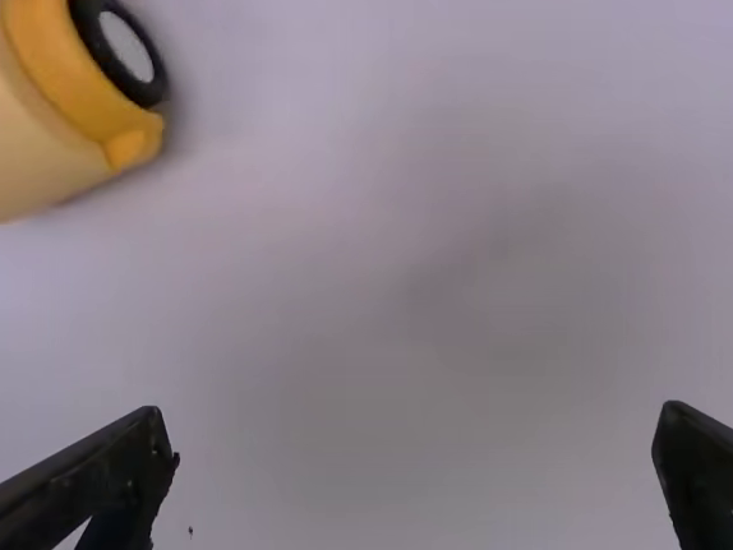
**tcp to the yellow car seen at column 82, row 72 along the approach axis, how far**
3.3cm

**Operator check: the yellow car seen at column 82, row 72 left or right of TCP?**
left

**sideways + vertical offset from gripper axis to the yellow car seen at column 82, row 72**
6.5cm left, 6.2cm up

